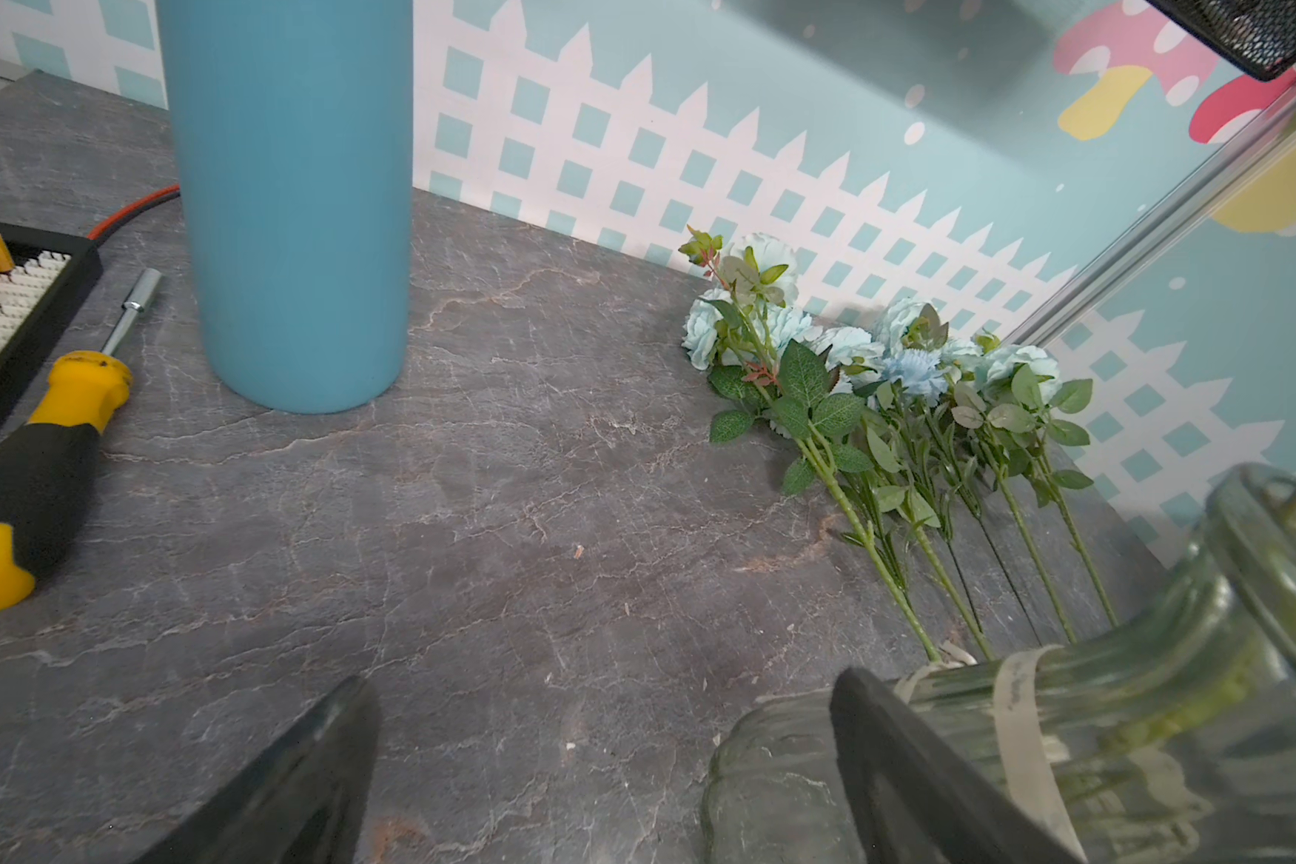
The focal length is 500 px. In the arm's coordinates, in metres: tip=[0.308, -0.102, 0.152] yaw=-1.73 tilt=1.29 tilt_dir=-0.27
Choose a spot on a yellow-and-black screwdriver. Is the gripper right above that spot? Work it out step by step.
Yellow-and-black screwdriver: at (16, 511)
Going straight down, the gripper lands at: (468, 832)
Offset right in the picture ≈ -0.177 m
Offset up in the picture ≈ 0.071 m
Picture right, in the arm's axes = (cos(yaw), sin(yaw)) = (cos(-1.73), sin(-1.73)) = (-0.159, -0.987)
Picture up, in the arm's axes = (-sin(yaw), cos(yaw)) = (0.987, -0.159)
Move = offset right * picture right + offset up * picture up = -0.177 * (-0.159, -0.987) + 0.071 * (0.987, -0.159) = (0.098, 0.163) m
Goal = tip + move = (0.308, -0.102) + (0.098, 0.163) = (0.406, 0.061) m
Length of the move = sqrt(0.098^2 + 0.163^2) = 0.190 m
Lined up (within 0.02 m)? 0.190 >= 0.02, so no
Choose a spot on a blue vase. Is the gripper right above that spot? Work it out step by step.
Blue vase: at (288, 69)
Going straight down, the gripper lands at: (468, 832)
Offset right in the picture ≈ -0.121 m
Offset up in the picture ≈ 0.159 m
Picture right, in the arm's axes = (cos(yaw), sin(yaw)) = (cos(-1.73), sin(-1.73)) = (-0.159, -0.987)
Picture up, in the arm's axes = (-sin(yaw), cos(yaw)) = (0.987, -0.159)
Move = offset right * picture right + offset up * picture up = -0.121 * (-0.159, -0.987) + 0.159 * (0.987, -0.159) = (0.176, 0.094) m
Goal = tip + move = (0.308, -0.102) + (0.176, 0.094) = (0.484, -0.008) m
Length of the move = sqrt(0.176^2 + 0.094^2) = 0.200 m
Lined up (within 0.02 m)? 0.200 >= 0.02, so no
